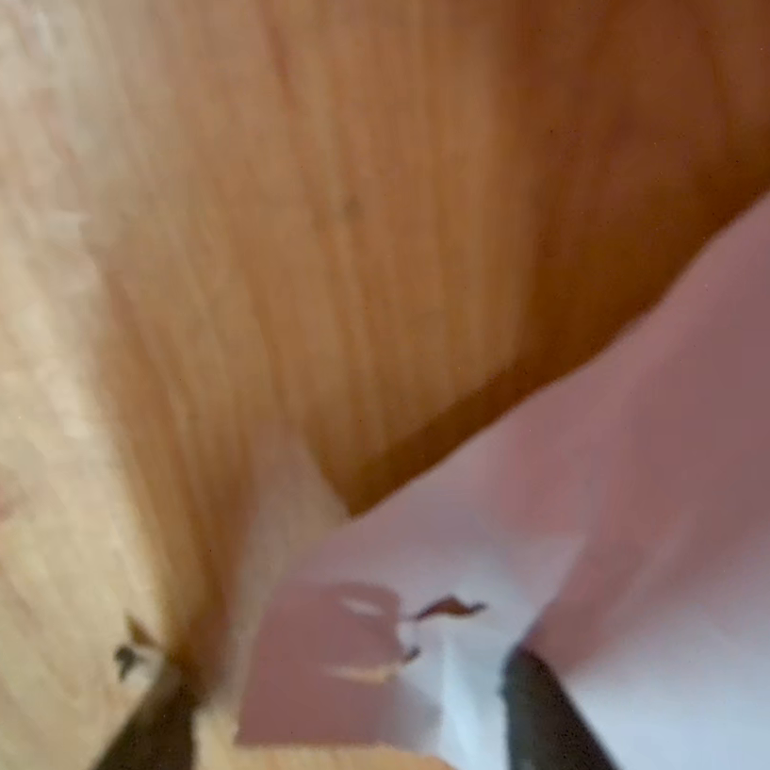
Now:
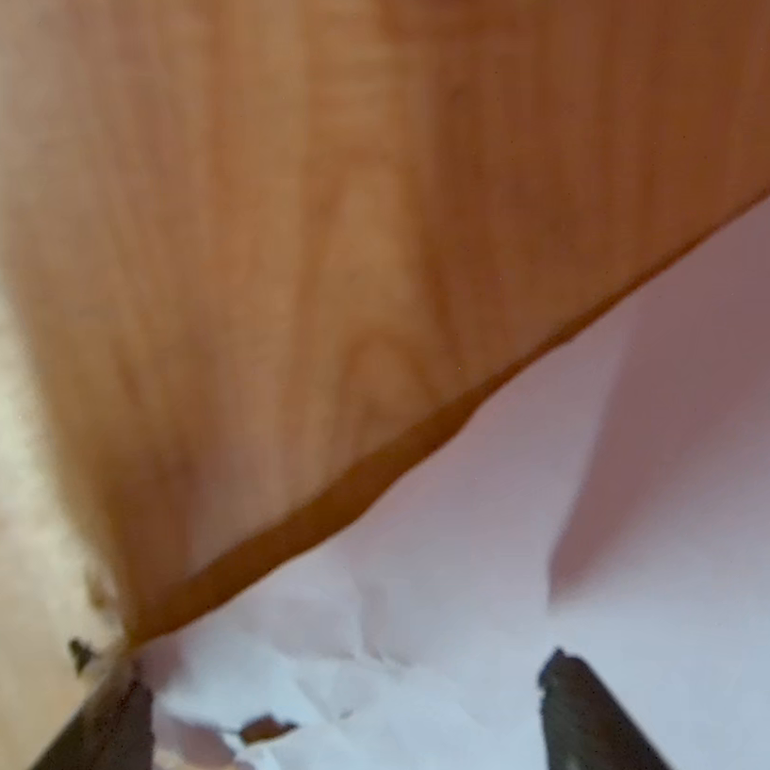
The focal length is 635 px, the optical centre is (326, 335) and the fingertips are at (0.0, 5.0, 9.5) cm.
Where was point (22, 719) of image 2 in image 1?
[143, 565]
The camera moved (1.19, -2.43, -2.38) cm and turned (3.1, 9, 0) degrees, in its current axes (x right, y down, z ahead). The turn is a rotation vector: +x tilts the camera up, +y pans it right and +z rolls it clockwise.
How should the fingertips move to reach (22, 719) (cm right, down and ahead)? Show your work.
Same point in image 1: (143, 565)
Lens distortion: small, but non-square pixels can throw off triangulation
Depth by eye ≈ 9.9 cm
Right of the camera ≈ -4.8 cm
Down from the camera ≈ 5.6 cm
From the fingertips = (right, down, depth) - fingertips = (-4.8, 5.6, 9.9) - (0.0, 5.0, 9.5) = (-4.8, 0.6, 0.4) cm
Is that point where the fingertips would close? maybe
